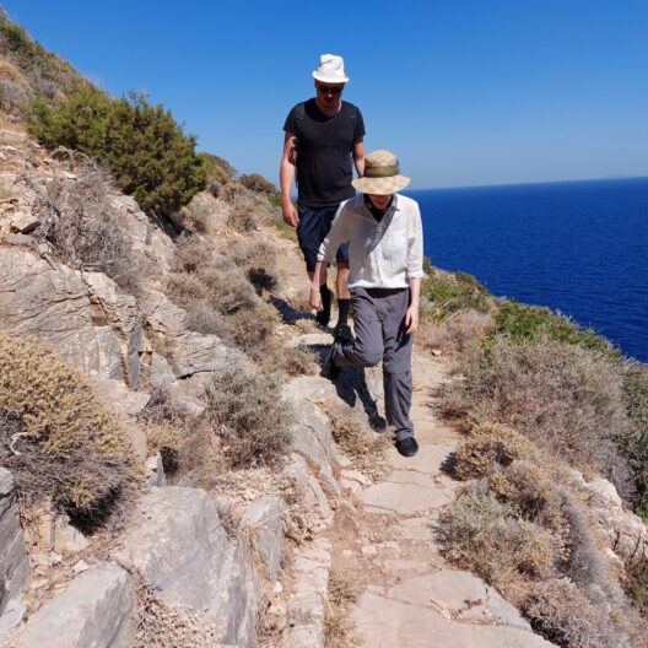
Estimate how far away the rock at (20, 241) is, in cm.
373.8
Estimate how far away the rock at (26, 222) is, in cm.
390.2
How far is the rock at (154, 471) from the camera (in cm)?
309.6
